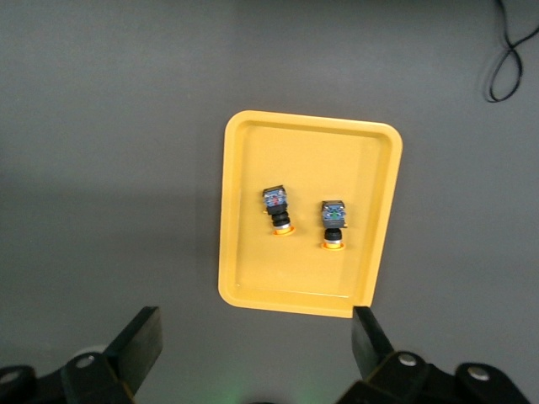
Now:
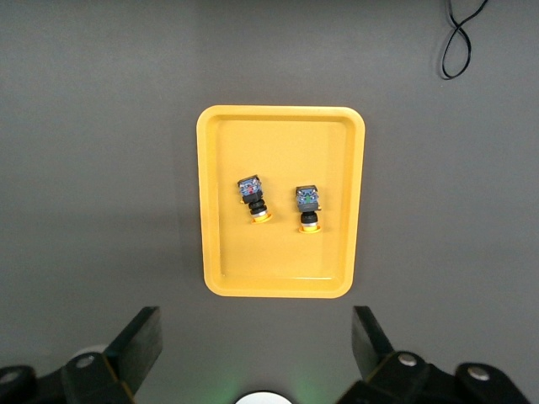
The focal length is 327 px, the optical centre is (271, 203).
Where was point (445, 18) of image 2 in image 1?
[498, 37]
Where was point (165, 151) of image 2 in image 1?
[189, 152]
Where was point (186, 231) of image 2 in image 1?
[203, 237]
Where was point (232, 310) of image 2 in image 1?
[242, 321]
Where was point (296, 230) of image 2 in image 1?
[319, 245]
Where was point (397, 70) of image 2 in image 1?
[442, 88]
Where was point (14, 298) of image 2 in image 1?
[19, 290]
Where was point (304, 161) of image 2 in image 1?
[333, 175]
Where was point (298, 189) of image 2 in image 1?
[325, 204]
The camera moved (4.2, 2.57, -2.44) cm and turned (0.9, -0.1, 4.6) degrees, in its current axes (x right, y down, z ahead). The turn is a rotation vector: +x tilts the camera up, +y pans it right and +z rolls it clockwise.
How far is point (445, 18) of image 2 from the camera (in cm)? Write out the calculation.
Same point in image 1: (498, 37)
Lens distortion: small
Without the rotation = (498, 37) rotated by (-0.9, 0.1, -4.6) degrees = (483, 26)
Shift in x = 483 − 445 = 38 px
Pixels from centre = 483 − 271 = 212 px
Depth = (focal length × move right − pixels from centre × move ahead) ÷ shift = (327 × 4.2 − 212 × (-2.44)) ÷ 38 = (1373.4 − (-517.28)) ÷ 38 = 1890.68 ÷ 38 = 49.8 cm
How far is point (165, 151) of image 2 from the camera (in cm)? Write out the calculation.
Same point in image 1: (189, 152)
Lens distortion: small
Without the rotation = (189, 152) rotated by (-0.9, 0.1, -4.6) degrees = (186, 164)
Shift in x = 186 − 165 = 21 px
Pixels from centre = 186 − 271 = -85 px
Depth = (focal length × move right − pixels from centre × move ahead) ÷ shift = (327 × 4.2 − (-85) × (-2.44)) ÷ 21 = (1373.4 − 207.4) ÷ 21 = 1166 ÷ 21 = 55.5 cm
